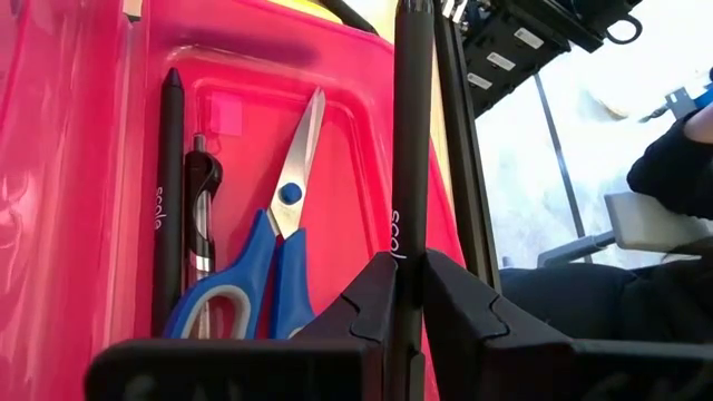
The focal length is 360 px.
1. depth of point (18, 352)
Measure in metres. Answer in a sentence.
Point (18, 352) lies at roughly 0.095 metres from the camera.
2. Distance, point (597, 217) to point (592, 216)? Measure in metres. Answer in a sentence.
distance from point (597, 217) to point (592, 216) is roughly 0.060 metres
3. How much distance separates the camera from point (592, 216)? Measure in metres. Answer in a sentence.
Point (592, 216) has a depth from the camera of 2.049 metres.
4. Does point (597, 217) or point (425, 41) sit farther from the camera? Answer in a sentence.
Ranking point (597, 217) and point (425, 41) by depth, the farther comes out as point (597, 217).
